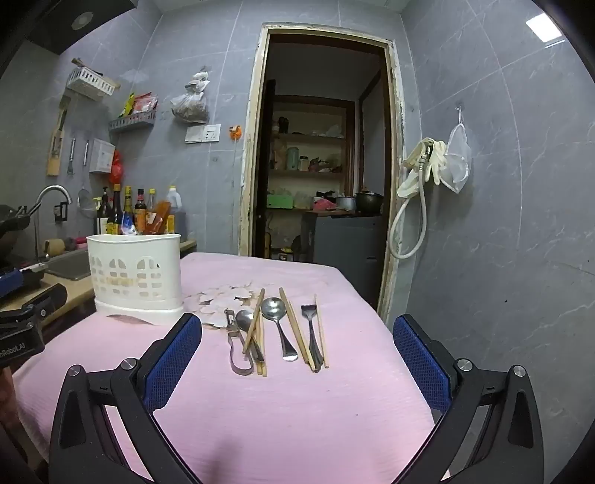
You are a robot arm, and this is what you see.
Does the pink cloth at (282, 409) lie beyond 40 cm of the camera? No.
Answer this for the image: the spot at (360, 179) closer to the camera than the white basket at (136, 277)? No.
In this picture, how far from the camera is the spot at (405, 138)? 94.1 cm.
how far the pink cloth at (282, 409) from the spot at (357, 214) 137.8 cm.
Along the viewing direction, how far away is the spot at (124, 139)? 87.6 cm.
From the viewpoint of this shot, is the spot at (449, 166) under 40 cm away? No.
